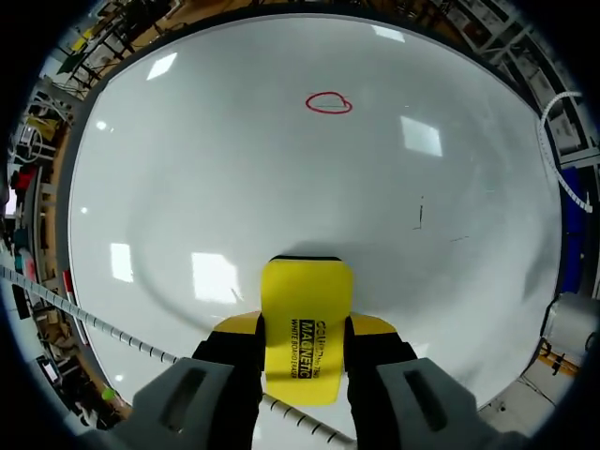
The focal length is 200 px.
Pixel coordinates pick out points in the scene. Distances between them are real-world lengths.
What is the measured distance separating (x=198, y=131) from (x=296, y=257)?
4.90 inches

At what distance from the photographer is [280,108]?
12.6 centimetres

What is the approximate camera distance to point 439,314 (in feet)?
0.410

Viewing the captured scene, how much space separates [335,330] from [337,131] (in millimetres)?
126

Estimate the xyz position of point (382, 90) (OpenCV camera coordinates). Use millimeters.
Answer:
(64, -115, 125)

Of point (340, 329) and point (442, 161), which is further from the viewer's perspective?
point (442, 161)

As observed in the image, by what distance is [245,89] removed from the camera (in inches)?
4.99

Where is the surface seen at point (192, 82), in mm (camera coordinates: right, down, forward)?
(-108, -142, 128)

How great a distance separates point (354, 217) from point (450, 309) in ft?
0.393

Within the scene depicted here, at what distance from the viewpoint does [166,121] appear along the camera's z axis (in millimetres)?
128

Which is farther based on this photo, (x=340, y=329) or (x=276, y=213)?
(x=276, y=213)

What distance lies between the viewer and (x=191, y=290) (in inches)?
5.02

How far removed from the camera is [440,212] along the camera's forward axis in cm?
12.5

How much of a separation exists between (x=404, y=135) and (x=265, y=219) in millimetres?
121

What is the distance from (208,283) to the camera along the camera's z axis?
127 millimetres

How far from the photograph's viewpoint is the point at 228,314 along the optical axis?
12.7cm

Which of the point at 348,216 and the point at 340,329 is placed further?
the point at 348,216

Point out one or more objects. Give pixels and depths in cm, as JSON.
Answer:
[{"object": "red circle", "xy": [328, 104], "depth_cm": 12.6}, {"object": "eraser", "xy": [307, 310], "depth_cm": 9.3}]
